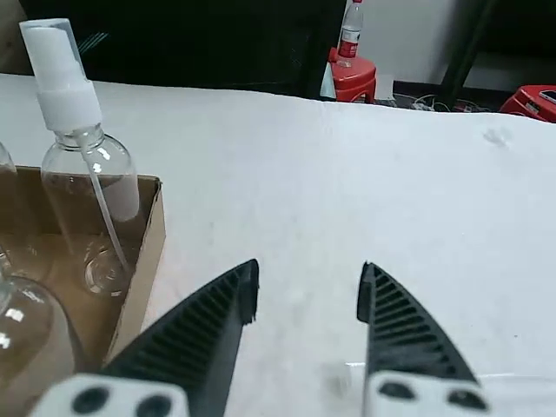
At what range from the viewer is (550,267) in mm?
293

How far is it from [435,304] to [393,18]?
5.030ft

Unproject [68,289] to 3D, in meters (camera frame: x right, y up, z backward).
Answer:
(-0.134, -0.057, -0.260)

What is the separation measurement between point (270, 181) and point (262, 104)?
0.133m

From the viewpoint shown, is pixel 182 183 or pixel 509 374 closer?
pixel 509 374

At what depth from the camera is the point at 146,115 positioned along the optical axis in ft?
1.346

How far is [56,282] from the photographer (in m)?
0.264

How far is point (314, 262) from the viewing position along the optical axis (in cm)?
28.4

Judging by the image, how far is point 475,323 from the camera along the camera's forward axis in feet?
0.831

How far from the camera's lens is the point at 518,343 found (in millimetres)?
244

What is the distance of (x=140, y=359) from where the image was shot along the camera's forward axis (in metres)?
0.087

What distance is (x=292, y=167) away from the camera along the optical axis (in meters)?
0.362

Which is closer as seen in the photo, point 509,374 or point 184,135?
point 509,374

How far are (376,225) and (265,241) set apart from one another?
3.57 inches

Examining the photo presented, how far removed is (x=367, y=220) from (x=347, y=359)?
120 millimetres

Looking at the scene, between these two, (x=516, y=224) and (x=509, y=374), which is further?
(x=516, y=224)

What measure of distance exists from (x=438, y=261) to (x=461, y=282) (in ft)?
0.069

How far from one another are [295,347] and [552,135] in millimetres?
398

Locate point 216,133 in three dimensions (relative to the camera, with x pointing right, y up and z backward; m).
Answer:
(-0.056, 0.069, -0.395)

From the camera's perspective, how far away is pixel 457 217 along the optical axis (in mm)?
326

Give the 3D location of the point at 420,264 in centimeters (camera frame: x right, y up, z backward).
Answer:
(10.6, -4.5, -28.6)
